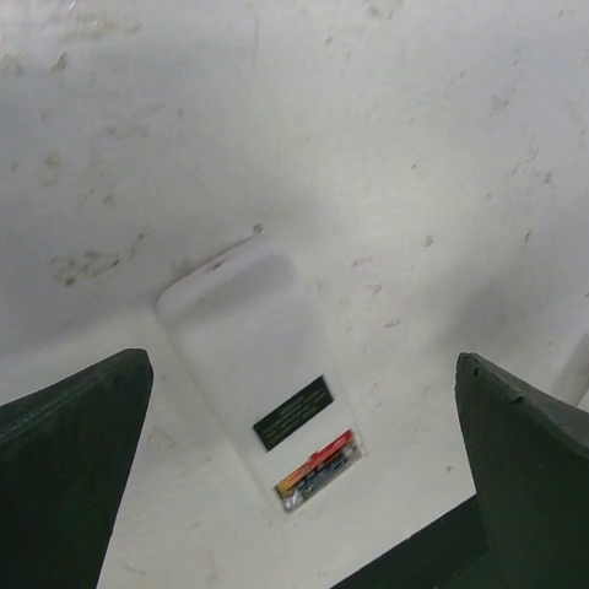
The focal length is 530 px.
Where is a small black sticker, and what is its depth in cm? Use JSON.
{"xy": [274, 428], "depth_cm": 22.4}
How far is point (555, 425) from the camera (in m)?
0.091
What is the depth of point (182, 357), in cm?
20.1
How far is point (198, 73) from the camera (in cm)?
18.0
